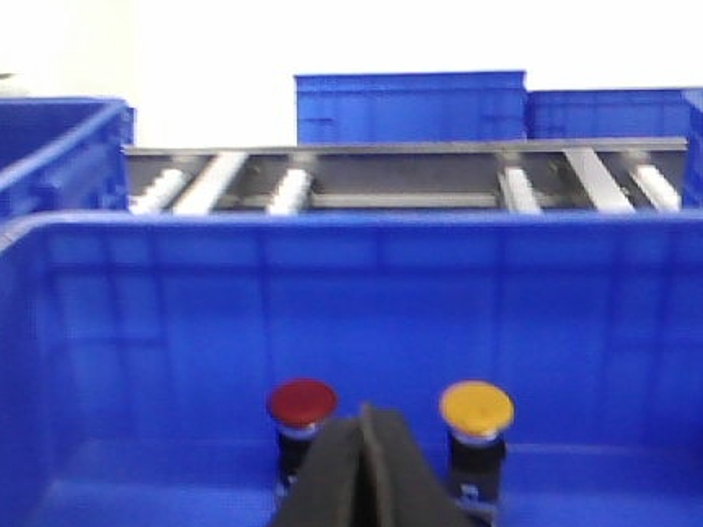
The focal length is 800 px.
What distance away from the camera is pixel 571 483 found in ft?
1.58

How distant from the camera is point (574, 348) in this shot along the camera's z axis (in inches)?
18.84

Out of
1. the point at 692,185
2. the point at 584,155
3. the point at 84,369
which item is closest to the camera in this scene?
the point at 84,369

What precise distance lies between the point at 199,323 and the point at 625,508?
271 mm

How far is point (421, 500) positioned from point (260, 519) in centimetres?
40.5

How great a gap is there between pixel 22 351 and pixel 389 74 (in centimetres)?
115.2

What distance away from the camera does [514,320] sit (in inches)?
18.63

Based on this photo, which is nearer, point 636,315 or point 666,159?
point 636,315

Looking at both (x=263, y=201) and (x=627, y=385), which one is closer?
(x=627, y=385)

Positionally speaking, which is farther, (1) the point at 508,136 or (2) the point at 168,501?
(1) the point at 508,136

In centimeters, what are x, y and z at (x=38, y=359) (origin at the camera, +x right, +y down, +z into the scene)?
(-18.5, 5.7, 47.5)

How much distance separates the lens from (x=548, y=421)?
19.74 inches

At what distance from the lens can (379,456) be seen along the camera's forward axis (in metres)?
0.10

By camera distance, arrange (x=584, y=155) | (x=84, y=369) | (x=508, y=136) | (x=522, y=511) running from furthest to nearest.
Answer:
(x=508, y=136), (x=584, y=155), (x=84, y=369), (x=522, y=511)

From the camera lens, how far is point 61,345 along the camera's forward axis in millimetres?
494

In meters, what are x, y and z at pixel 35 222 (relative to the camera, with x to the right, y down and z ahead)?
(-0.185, -0.024, 0.470)

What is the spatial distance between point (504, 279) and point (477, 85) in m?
1.10

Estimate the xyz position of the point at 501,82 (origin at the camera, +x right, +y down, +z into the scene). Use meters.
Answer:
(0.279, -0.336, 1.492)

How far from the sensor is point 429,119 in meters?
1.52

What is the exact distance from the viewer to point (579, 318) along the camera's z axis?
0.47 meters

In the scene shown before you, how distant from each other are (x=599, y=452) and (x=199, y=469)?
25.0cm

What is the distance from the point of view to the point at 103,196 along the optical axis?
2.391 feet

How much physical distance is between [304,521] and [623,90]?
1.88m
